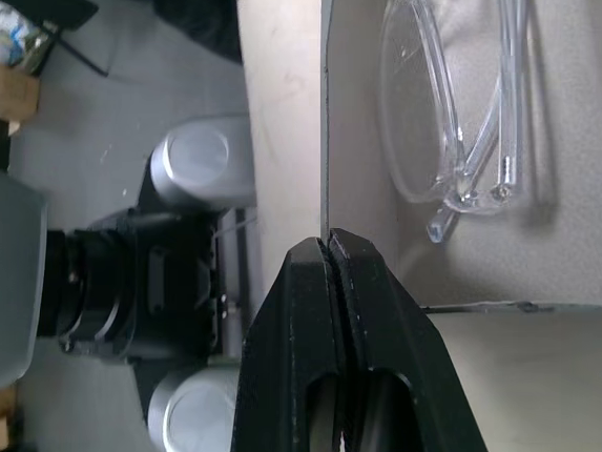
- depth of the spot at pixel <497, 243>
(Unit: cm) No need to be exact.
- 11 centimetres
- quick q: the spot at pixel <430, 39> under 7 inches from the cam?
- Yes
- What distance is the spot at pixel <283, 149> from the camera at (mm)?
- 169 millimetres
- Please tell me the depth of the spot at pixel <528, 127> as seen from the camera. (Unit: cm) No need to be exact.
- 11 centimetres
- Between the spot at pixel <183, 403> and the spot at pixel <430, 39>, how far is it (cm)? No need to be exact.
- 29 centimetres
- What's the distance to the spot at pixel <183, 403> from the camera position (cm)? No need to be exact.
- 31 centimetres
